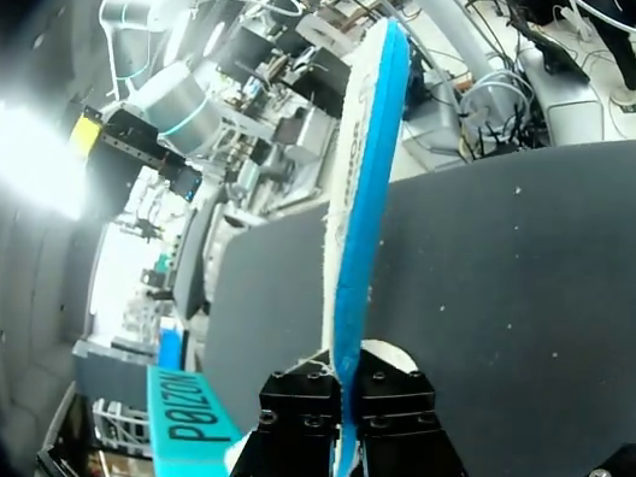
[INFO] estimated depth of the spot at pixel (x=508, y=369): 102 millimetres.
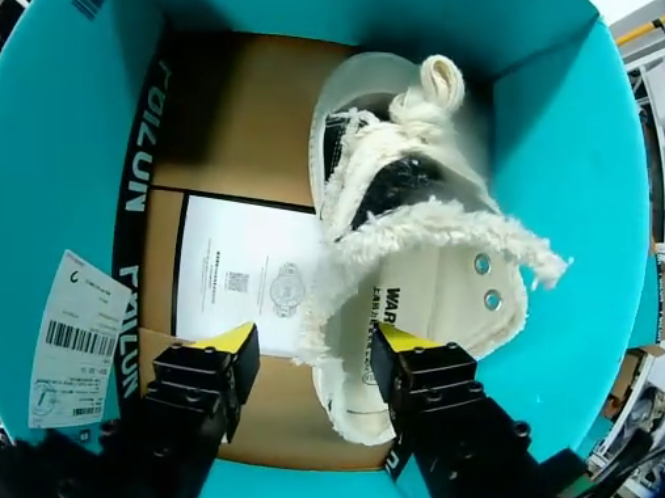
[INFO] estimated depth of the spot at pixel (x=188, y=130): 174 millimetres.
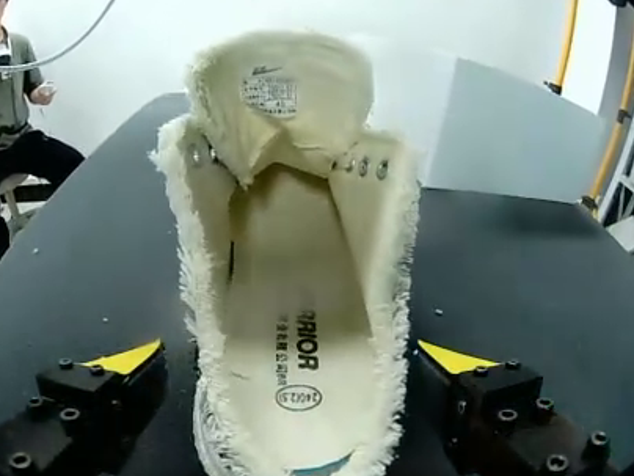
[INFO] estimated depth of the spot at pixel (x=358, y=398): 111 millimetres.
